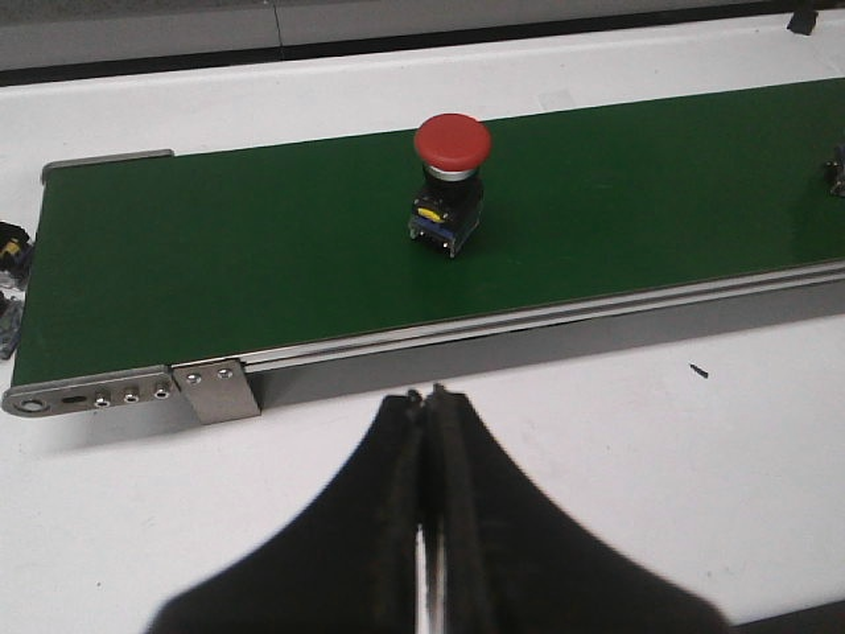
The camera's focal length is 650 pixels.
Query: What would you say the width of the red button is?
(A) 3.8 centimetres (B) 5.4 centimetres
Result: (A)
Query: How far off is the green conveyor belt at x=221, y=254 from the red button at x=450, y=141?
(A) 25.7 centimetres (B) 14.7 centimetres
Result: (B)
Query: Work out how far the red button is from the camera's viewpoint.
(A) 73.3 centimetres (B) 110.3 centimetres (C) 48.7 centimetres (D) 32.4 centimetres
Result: (D)
